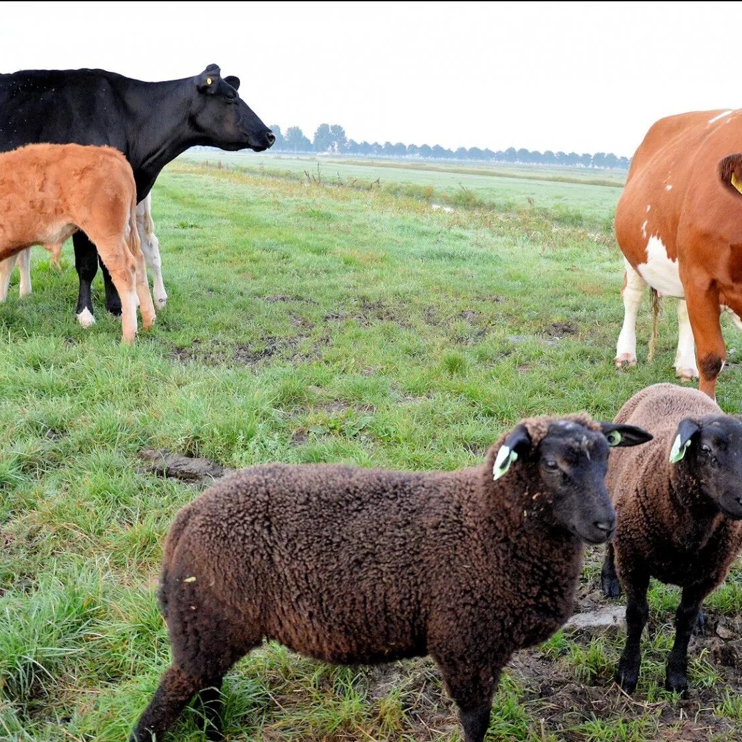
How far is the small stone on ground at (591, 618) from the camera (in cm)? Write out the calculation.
Edges: (564, 624), (625, 617)
Physical size ≈ 35.8 cm
Apparent size = √((625 - 564)² + (624 - 617)²) = 61 px
Focal length ≈ 740 px
Depth = focal length · physical size / apparent size = 740 · 35.8 / 61 = 434.3 cm
